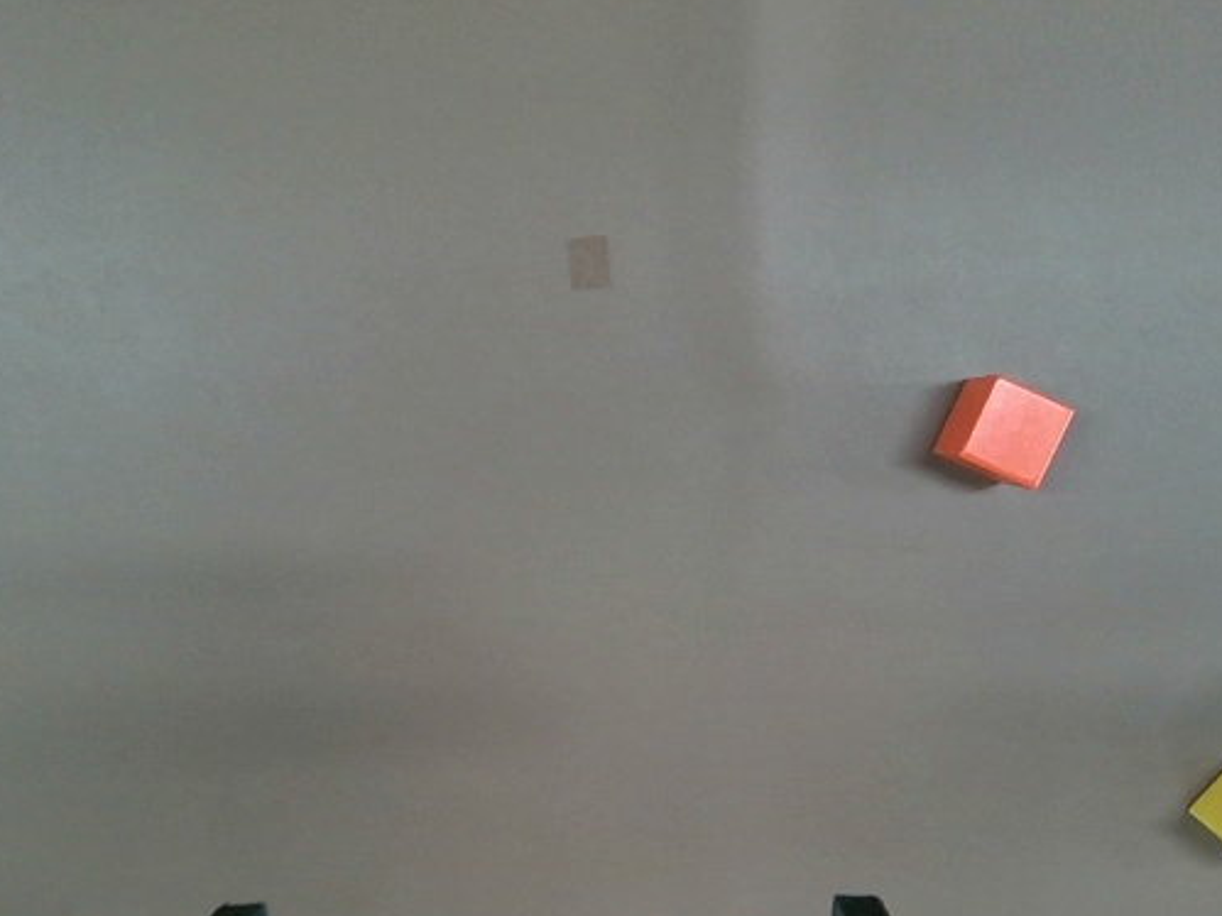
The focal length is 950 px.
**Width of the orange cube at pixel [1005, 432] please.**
6.0 cm

